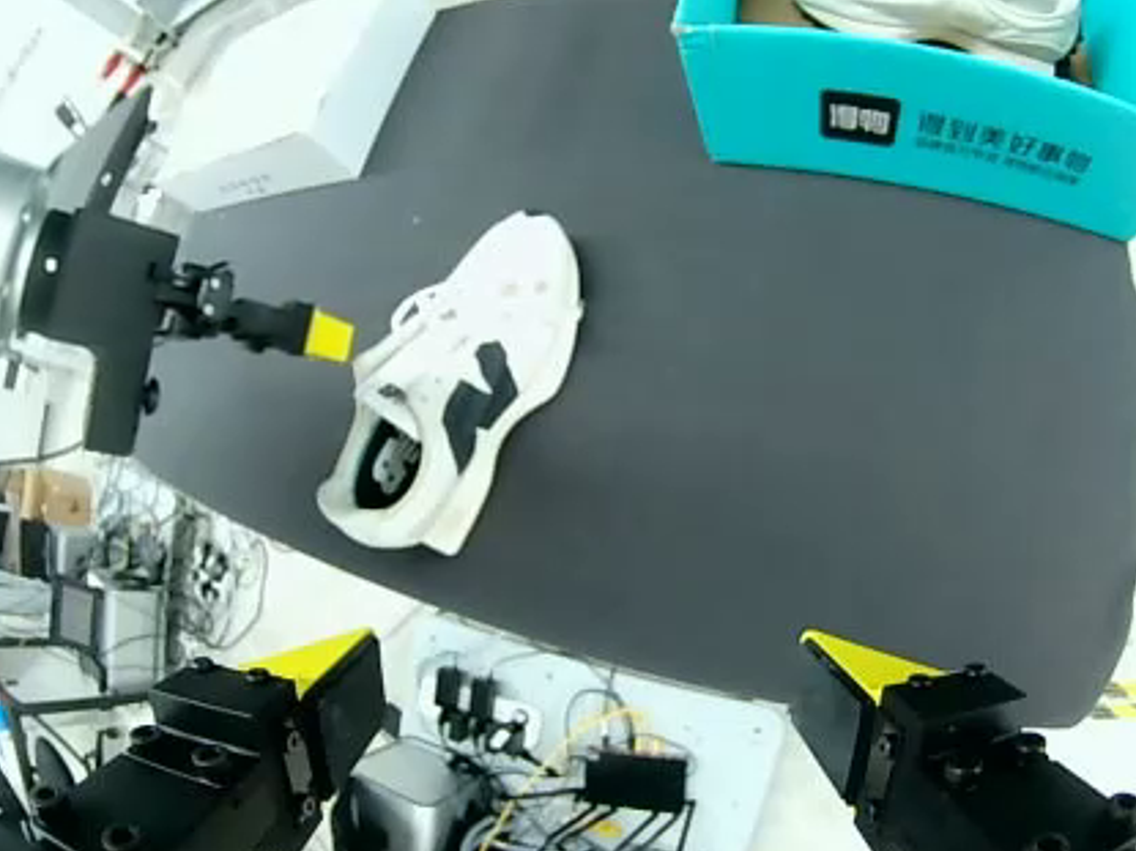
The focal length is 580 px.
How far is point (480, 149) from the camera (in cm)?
53.4
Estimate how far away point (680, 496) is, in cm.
41.6
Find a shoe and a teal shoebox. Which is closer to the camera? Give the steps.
Shoe: pixel (474, 351), depth ≈ 40.5 cm
Teal shoebox: pixel (803, 99), depth ≈ 33.7 cm
Comparison: 33.7 < 40.5
Closer: teal shoebox
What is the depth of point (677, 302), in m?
0.44
